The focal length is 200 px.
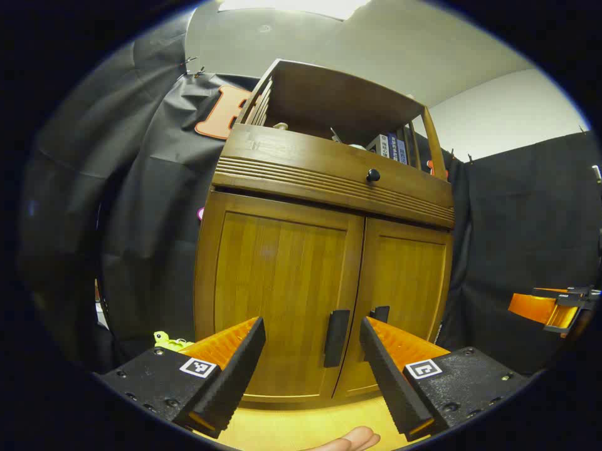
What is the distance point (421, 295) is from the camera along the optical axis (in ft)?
1.204

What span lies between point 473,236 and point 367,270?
1.150 meters

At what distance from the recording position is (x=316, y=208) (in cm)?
34.0

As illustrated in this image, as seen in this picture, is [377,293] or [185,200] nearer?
[377,293]

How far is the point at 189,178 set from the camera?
25.27 inches

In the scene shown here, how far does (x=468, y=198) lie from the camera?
1.012 metres

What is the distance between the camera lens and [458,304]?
90.0 centimetres

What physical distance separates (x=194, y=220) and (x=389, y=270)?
650 millimetres

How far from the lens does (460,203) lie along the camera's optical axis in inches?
39.53

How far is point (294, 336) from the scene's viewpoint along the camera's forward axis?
0.299 meters

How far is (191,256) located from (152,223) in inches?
7.66

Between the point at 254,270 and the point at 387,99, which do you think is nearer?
the point at 254,270

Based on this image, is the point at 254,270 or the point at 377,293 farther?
the point at 377,293

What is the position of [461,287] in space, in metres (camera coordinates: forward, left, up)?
(0.926, -1.023, -0.459)

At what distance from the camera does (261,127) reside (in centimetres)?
34.1

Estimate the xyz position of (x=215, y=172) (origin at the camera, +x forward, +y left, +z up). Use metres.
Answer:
(0.301, 0.143, 0.099)

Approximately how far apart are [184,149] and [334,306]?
762 millimetres

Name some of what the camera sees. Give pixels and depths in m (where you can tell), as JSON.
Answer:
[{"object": "shoe cabinet", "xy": [325, 181], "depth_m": 0.343}, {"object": "round black knob", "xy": [373, 175], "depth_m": 0.350}, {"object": "small yellow-green toy", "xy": [169, 341]}, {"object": "black booth cloth", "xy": [152, 207], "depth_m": 0.541}]
